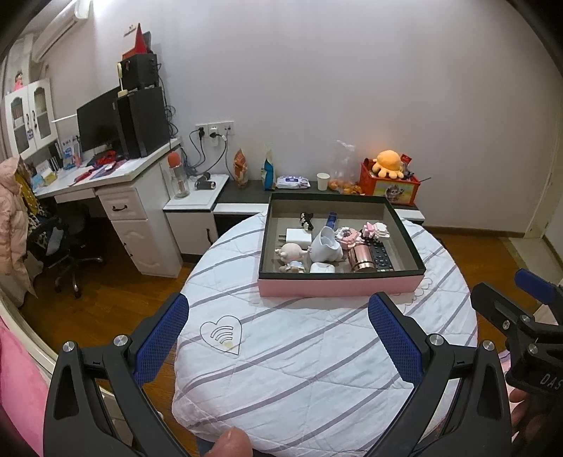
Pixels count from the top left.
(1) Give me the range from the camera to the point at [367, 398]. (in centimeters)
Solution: About 20.1cm from the camera.
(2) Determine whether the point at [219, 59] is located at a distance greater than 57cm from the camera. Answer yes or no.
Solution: yes
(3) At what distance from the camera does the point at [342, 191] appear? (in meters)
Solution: Estimated at 1.192m.
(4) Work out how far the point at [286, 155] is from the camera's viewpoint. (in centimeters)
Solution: About 124.2cm from the camera.
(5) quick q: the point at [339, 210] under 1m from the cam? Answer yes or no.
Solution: yes
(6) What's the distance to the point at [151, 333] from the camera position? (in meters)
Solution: It's roughly 0.070m from the lens.
